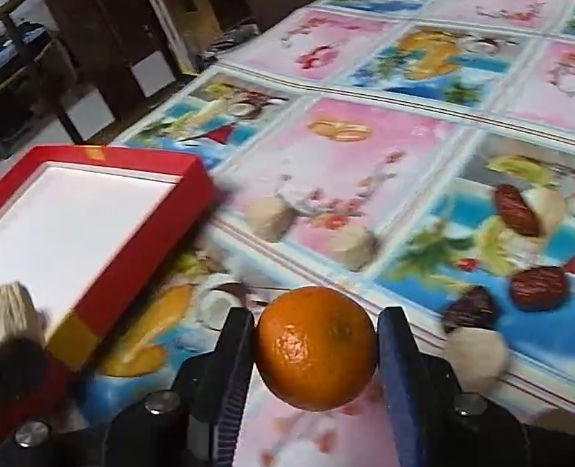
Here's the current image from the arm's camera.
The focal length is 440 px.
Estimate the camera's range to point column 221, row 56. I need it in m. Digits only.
1.767

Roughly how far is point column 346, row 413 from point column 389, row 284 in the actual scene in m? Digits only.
0.066

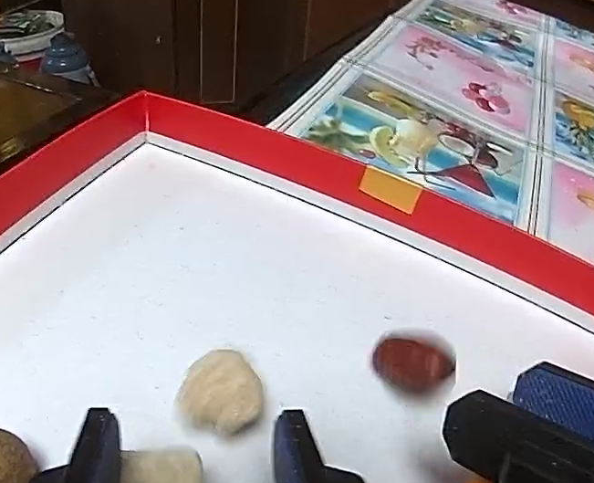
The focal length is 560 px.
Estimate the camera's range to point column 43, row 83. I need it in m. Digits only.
0.937

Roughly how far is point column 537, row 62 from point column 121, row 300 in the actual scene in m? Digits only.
0.487

